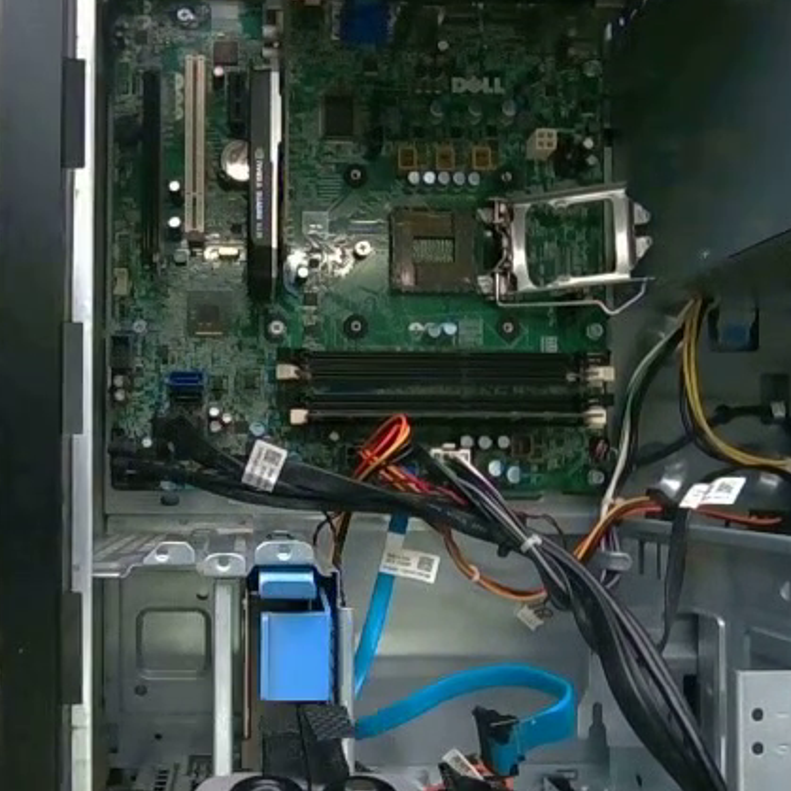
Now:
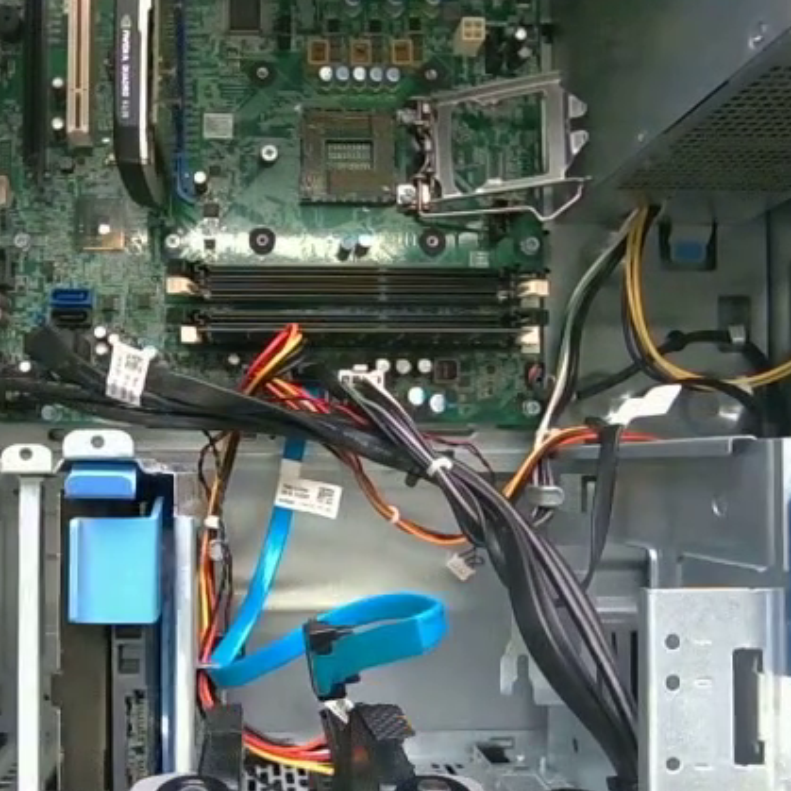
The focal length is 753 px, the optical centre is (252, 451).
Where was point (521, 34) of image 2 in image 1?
[589, 144]
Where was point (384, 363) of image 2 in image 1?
[468, 439]
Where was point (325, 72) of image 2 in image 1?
[414, 176]
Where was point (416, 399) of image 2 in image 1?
[495, 470]
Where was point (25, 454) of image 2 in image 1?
[223, 561]
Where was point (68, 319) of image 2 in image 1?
[185, 400]
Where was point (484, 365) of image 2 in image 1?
[553, 438]
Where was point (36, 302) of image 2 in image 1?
[153, 382]
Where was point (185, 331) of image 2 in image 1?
[295, 413]
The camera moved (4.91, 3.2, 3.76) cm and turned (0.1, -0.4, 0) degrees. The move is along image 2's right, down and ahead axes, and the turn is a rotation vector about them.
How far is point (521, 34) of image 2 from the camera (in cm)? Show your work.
Same point in image 1: (589, 144)
Lens distortion: small
Without the rotation = (589, 144) rotated by (-0.1, 0.4, 0) degrees = (595, 145)
Shift in y = 145 - 34 = 111 px
Pixels from centre = 145 - 451 = -306 px
Depth = (focal length × move down - pixels from centre × move ahead) / shift = (753 × 3.2 - (-306) × 3.76) / 111 = (2409.6 - (-1150.56)) / 111 = 3560.16 / 111 = 32.1 cm
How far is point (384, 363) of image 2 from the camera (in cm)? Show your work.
Same point in image 1: (468, 439)
Lens distortion: small
Without the rotation = (468, 439) rotated by (-0.1, 0.4, 0) degrees = (474, 440)
Shift in x = 474 - 384 = 90 px
Pixels from centre = 474 - 252 = 222 px
Depth = (focal length × move right - pixels from centre × move ahead) / shift = (753 × 4.91 - 222 × 3.76) / 90 = (3697.23 - 834.72) / 90 = 2862.51 / 90 = 31.8 cm
